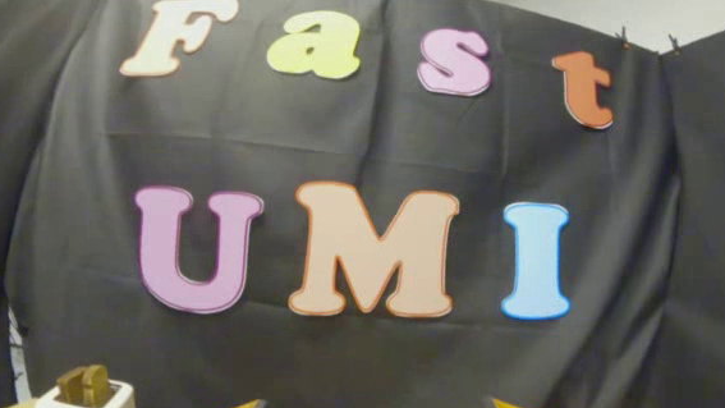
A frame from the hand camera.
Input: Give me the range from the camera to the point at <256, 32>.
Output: 1.078 metres
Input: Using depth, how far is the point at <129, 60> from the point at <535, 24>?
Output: 1.256 metres
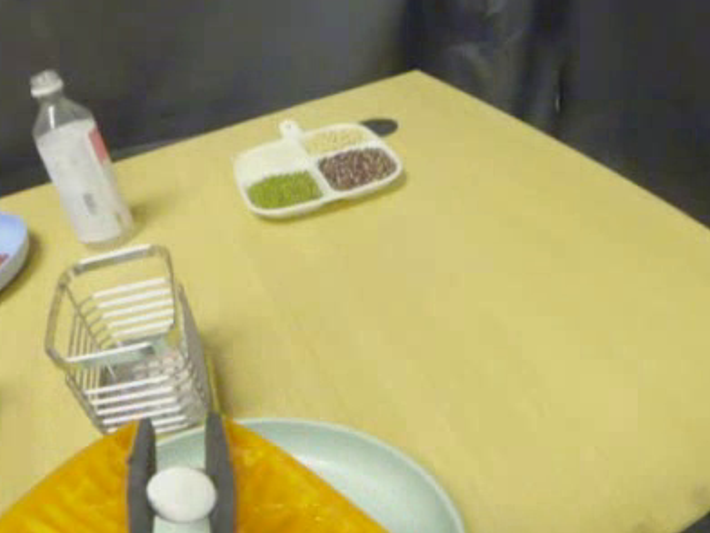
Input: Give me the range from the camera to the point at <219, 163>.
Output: 0.669 metres
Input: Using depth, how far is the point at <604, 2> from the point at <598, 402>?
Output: 0.822 metres
